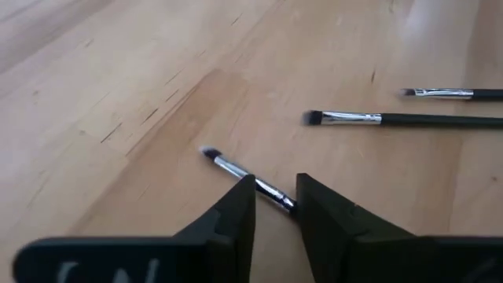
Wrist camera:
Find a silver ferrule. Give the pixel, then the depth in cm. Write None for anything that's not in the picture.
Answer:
(236, 169), 9.8 centimeters
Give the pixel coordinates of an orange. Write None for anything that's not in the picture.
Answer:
None
